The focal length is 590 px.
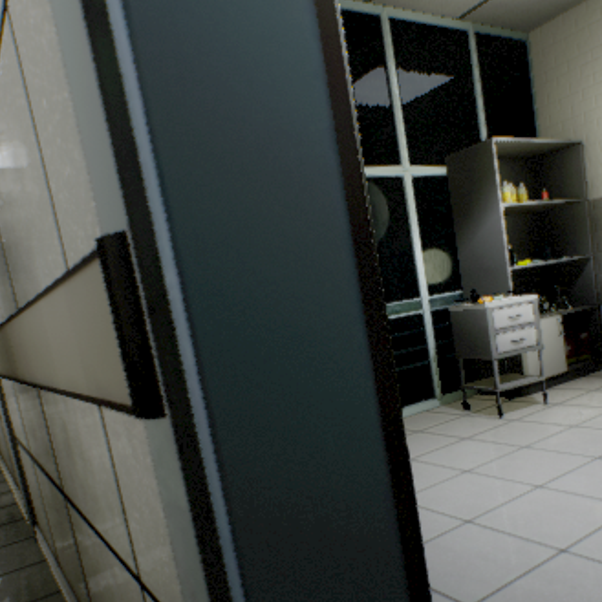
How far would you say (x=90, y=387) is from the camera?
0.82 m

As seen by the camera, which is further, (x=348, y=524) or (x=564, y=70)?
(x=564, y=70)

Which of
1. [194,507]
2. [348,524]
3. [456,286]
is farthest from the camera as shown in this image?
[456,286]

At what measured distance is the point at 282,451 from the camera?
59 centimetres

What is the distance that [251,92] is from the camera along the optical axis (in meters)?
0.62

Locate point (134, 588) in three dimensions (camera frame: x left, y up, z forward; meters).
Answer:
(0.33, -0.57, 1.13)

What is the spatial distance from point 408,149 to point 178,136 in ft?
15.7

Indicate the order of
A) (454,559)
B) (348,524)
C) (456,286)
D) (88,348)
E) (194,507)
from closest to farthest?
(194,507) → (348,524) → (88,348) → (454,559) → (456,286)

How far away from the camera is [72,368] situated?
0.92 meters

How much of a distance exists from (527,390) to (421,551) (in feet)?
11.6

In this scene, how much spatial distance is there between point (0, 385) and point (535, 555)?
9.33 ft

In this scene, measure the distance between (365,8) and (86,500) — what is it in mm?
4583

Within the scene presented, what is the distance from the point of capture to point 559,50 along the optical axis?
223 inches

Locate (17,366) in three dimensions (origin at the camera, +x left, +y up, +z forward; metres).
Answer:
(0.77, -0.20, 1.71)

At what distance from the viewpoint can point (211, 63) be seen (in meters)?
0.60

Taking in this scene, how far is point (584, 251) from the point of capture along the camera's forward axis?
5.37 m

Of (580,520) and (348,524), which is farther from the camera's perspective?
(580,520)

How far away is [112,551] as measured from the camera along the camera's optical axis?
128 cm

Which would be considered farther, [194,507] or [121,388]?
[121,388]

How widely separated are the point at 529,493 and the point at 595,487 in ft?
1.00

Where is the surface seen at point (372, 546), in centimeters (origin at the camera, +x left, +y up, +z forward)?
(-8, -28, 63)

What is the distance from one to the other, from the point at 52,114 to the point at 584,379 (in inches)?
201

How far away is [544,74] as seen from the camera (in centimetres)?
582
